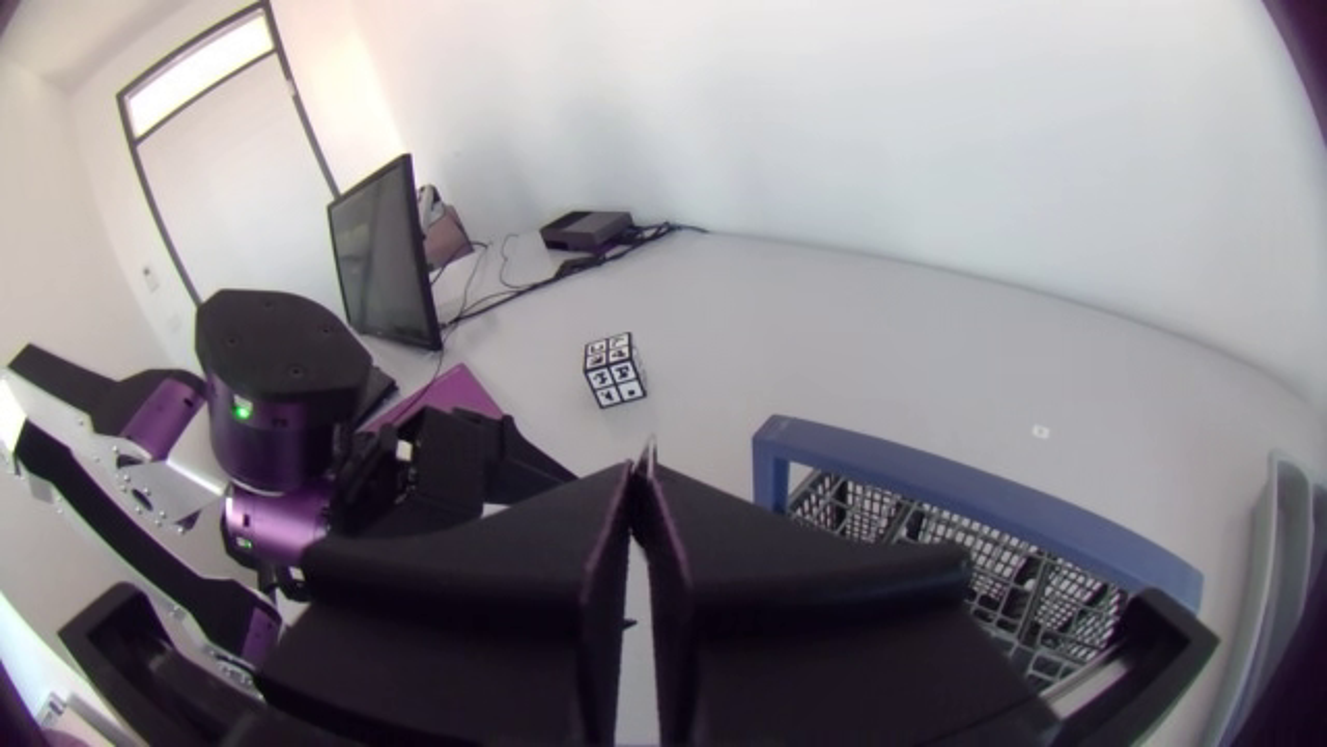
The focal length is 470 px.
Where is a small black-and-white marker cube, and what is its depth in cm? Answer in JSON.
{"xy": [614, 374], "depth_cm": 55.0}
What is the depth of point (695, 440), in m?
0.48
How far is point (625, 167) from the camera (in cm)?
103.3
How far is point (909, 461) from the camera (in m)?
0.14
